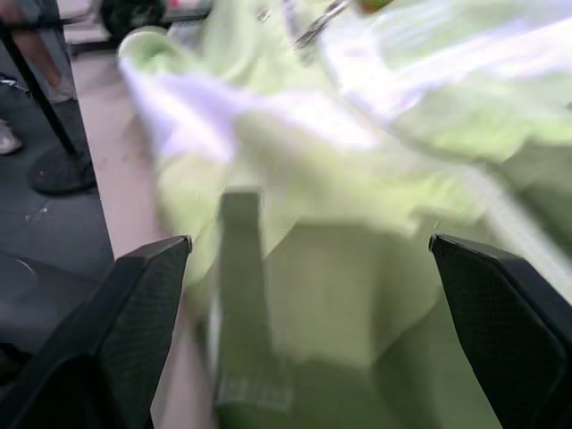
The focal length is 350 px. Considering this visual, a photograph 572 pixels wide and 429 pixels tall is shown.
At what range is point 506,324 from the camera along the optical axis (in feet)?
0.223

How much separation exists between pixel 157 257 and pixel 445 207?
0.386 ft

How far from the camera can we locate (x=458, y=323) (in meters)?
0.087

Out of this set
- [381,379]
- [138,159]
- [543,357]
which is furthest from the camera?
[138,159]

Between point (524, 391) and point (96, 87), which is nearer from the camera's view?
point (524, 391)

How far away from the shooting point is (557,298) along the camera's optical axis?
0.063m

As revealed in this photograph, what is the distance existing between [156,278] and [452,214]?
119 millimetres

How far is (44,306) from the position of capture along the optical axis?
0.302 m

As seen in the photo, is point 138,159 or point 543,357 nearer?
point 543,357

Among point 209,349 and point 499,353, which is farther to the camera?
point 209,349

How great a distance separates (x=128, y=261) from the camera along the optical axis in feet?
0.247

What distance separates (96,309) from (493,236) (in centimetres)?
13.7

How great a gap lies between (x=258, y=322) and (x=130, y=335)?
0.062 meters

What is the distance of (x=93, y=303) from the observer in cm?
6.4

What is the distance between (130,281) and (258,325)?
0.199 ft

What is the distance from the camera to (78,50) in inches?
13.79

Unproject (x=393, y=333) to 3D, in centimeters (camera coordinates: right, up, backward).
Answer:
(3.4, -3.7, -10.7)

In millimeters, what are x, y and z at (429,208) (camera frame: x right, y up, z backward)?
(61, 2, -145)

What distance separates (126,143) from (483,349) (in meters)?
0.227

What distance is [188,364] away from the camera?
11.9 centimetres

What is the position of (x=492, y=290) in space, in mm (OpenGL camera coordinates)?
(44, -16, -73)

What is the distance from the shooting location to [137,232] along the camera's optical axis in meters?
0.171

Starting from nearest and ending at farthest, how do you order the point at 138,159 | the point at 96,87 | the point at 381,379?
the point at 381,379
the point at 138,159
the point at 96,87
